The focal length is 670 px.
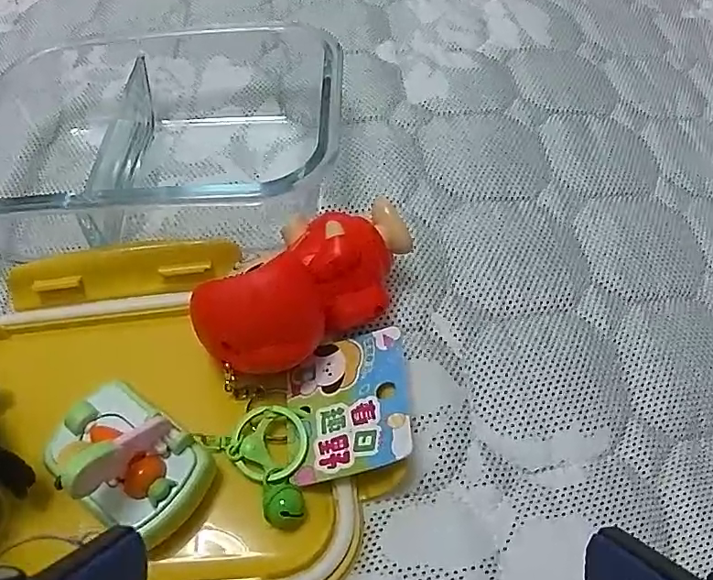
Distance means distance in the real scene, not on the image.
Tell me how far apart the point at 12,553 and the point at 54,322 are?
0.356 ft

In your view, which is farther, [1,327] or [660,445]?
[1,327]

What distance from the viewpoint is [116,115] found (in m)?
0.342

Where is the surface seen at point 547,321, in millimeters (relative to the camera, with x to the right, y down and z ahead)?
(86, 13, 298)

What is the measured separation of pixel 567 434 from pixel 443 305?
0.080 metres

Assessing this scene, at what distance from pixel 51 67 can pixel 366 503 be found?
14.60 inches

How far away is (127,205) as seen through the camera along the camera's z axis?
272mm

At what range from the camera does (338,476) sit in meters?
0.238

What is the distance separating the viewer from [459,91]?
40.2cm

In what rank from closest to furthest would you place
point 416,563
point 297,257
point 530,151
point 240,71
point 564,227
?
point 416,563 → point 297,257 → point 564,227 → point 530,151 → point 240,71

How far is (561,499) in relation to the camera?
0.245 meters

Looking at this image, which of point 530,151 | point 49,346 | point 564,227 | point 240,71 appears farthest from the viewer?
point 240,71

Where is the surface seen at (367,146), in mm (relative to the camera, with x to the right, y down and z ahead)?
(6, -79, 370)

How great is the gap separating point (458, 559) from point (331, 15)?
0.376m

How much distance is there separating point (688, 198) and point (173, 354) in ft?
0.936

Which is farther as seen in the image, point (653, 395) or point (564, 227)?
point (564, 227)

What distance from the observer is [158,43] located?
1.457 feet

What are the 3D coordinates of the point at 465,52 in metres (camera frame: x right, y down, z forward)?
(0.071, -0.158, 0.431)

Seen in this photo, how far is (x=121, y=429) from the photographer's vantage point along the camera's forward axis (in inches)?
9.10

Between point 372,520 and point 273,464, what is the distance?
1.68 inches

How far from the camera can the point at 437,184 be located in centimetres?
35.0

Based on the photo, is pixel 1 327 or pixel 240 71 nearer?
pixel 1 327

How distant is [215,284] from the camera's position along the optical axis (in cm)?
24.9
